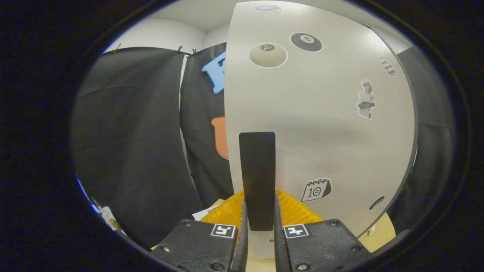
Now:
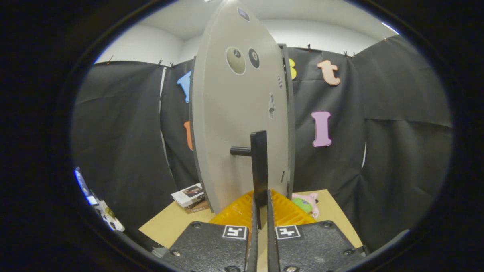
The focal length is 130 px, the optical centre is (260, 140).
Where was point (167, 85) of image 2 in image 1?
[189, 75]
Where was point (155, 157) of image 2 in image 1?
[174, 158]
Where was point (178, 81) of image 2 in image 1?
[204, 68]
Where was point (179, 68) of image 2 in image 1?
[205, 54]
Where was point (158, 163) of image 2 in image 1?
[177, 165]
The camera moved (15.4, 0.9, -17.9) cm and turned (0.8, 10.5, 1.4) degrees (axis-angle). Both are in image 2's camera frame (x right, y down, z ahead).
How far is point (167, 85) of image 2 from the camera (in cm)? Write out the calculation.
In image 1: (189, 75)
Lens distortion: too large to triangulate
Depth ≈ 93.3 cm
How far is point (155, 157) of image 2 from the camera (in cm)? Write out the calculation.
In image 1: (174, 158)
Lens distortion: too large to triangulate
Depth ≈ 87.7 cm
